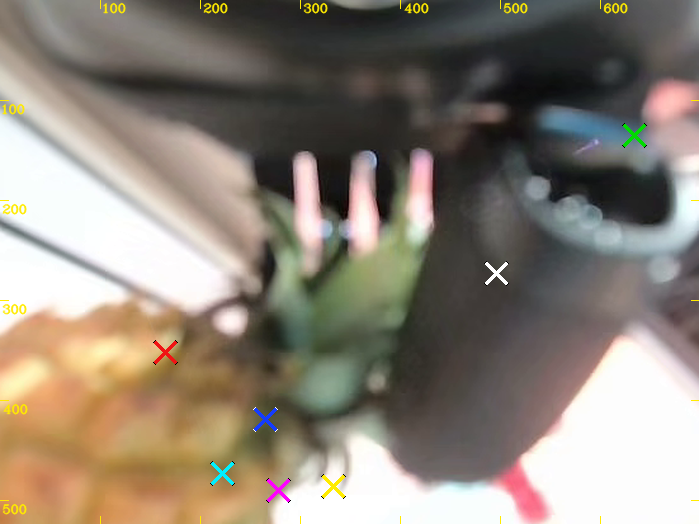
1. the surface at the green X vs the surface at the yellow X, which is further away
The surface at the yellow X
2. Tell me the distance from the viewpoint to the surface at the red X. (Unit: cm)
7.7 cm
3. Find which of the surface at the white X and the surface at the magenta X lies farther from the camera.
The surface at the magenta X
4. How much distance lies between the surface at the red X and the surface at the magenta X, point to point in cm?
3.4 cm
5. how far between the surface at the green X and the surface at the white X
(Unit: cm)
2.5 cm
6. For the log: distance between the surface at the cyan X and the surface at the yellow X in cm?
2.1 cm
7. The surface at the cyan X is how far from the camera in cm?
7.3 cm
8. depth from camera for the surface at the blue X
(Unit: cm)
7.8 cm
